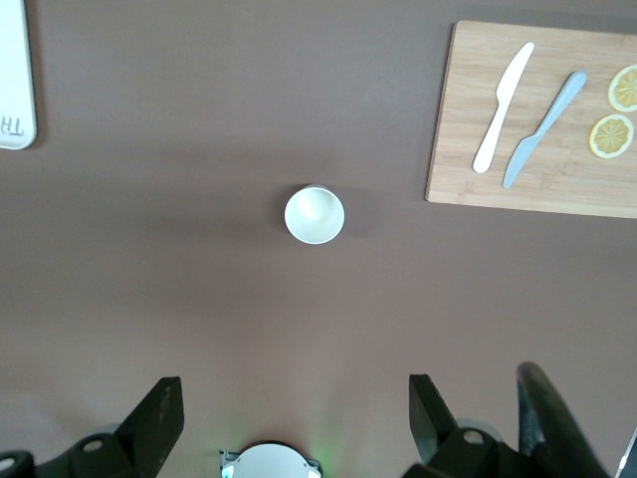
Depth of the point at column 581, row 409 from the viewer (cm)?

Depth: 69.0 centimeters.

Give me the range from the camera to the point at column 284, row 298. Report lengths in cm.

It's 62.3 centimeters away.

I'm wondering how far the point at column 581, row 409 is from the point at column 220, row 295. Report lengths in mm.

Roughly 674 millimeters.

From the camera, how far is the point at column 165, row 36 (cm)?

Its depth is about 50.6 centimeters.

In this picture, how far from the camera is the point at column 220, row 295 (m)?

I'd estimate 0.621 meters.

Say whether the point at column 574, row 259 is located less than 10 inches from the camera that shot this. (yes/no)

no

